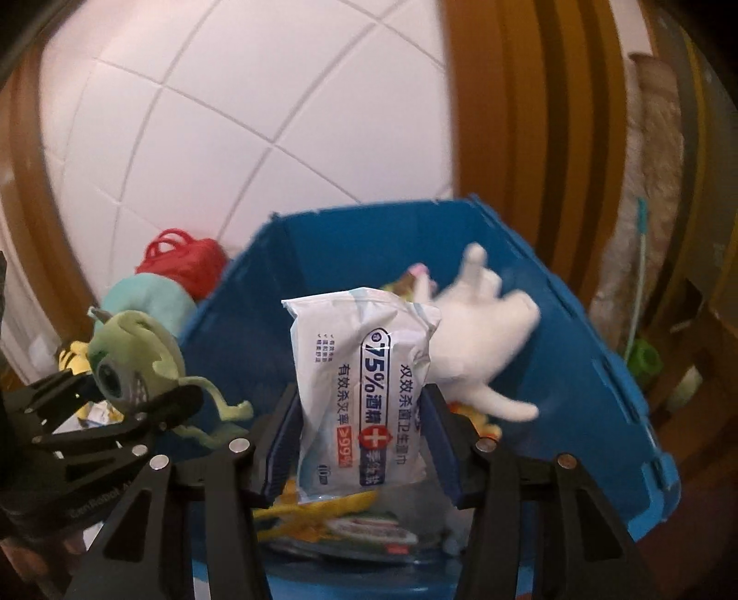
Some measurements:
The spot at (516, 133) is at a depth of 422 millimetres.
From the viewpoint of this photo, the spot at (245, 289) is 357 millimetres away.
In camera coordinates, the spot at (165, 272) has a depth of 602 millimetres.
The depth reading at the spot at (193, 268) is 620 millimetres.
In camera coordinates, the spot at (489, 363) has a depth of 273 millimetres.
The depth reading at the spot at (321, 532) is 248 millimetres.
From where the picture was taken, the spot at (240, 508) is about 50 millimetres away.
